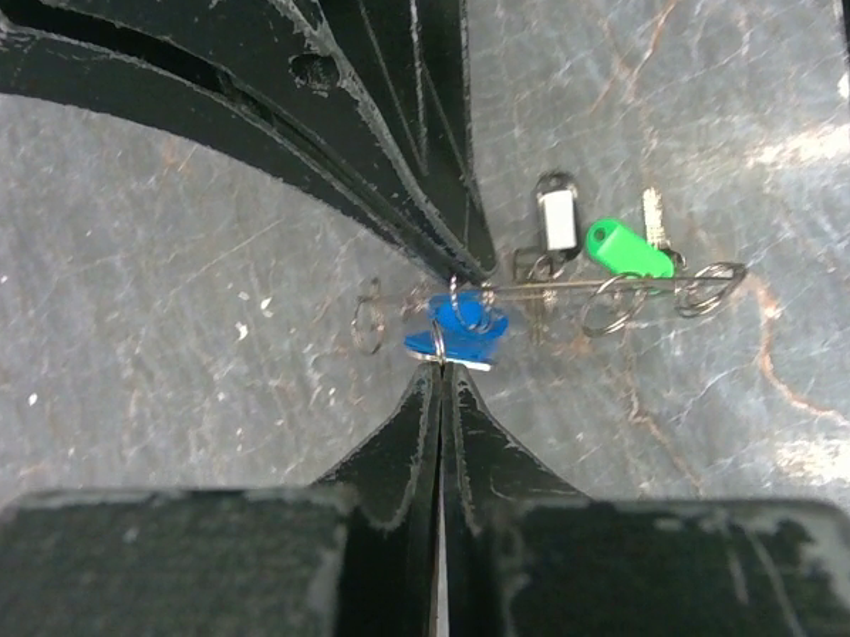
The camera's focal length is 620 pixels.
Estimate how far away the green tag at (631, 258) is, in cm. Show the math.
Real span ≈ 4.2 cm
Opposite edges: (589, 228), (657, 277)
Apparent span = √((657 − 589)² + (277 − 228)²) = 84 px
Distance from the camera = focal length × real span ÷ apparent span = 620 × 4.2 ÷ 84 = 31.0 cm
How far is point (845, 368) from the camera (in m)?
0.280
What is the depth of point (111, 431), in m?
0.435
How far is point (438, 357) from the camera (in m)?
0.151
